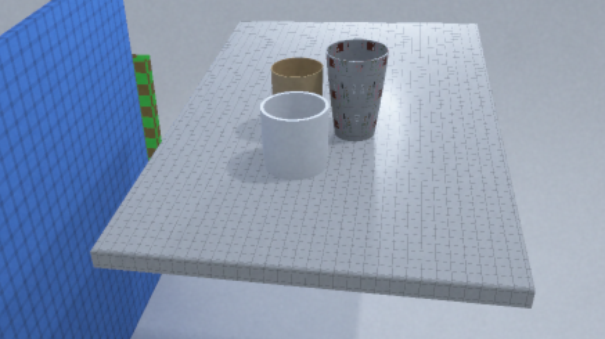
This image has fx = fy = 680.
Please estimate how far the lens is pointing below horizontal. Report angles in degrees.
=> 31
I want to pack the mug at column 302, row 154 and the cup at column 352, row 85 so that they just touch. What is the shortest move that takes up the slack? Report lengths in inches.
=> 1.1
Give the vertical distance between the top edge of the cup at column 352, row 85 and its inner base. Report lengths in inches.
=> 5.4
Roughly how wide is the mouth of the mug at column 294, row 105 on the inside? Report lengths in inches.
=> 3.5
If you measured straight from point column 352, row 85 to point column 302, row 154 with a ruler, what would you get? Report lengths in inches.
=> 5.6
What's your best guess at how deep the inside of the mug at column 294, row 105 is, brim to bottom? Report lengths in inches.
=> 3.5
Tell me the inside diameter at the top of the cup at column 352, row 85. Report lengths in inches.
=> 3.6
